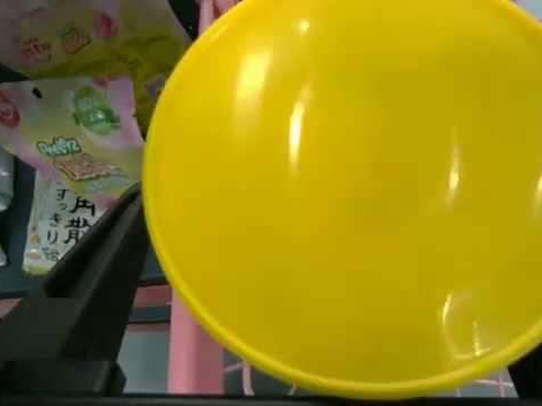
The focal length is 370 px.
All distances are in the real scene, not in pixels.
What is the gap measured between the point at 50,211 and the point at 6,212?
124 mm

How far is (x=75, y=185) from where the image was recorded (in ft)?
1.138

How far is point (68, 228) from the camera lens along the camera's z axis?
445mm

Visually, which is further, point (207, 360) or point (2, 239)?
point (2, 239)

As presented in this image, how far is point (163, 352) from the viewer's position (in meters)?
0.934

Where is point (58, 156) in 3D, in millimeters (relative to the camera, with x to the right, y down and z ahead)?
(-175, -38, 301)

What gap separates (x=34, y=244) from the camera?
456 mm

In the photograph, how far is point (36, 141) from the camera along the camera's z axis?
0.301 metres

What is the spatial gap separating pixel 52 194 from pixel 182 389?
16.06 inches

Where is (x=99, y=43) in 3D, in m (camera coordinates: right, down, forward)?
(-0.144, -0.134, 0.307)

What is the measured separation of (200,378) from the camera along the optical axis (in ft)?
0.485

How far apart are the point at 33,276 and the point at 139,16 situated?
1.215ft

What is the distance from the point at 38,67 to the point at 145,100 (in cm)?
9.3

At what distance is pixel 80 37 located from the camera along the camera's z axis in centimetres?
30.5

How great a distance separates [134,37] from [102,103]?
92mm

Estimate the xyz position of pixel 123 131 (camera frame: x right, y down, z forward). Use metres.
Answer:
(-0.100, -0.049, 0.249)

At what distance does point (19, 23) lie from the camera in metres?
0.296

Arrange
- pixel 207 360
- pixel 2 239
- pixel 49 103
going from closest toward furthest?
pixel 207 360 < pixel 49 103 < pixel 2 239

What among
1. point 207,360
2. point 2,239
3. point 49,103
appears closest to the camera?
point 207,360

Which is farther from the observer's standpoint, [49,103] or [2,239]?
[2,239]

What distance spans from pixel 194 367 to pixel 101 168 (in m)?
0.220

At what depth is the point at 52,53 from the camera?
31.6 cm

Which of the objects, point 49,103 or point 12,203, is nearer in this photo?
point 49,103
